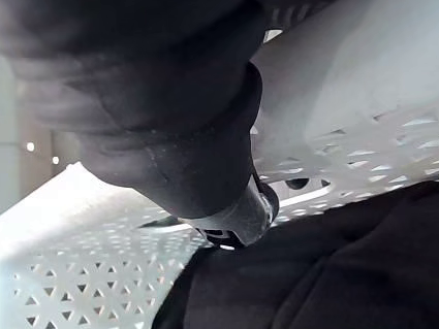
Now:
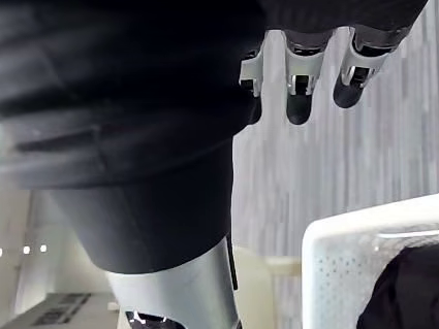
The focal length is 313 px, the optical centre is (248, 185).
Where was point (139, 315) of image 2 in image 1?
on the gripper
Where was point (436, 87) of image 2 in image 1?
hidden
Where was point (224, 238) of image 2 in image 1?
on the gripper
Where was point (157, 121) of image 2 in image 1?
on the gripper
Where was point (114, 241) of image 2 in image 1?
on the gripper
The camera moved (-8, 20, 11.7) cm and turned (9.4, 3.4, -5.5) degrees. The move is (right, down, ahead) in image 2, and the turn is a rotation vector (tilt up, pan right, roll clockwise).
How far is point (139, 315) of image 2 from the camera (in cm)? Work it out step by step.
Match in image 1: it moves with the camera, so can't triangulate
Estimated depth ≈ 8.1 cm
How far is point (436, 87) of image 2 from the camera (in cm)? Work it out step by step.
Match in image 1: hidden, so can't triangulate
Estimated depth ≈ 81.2 cm
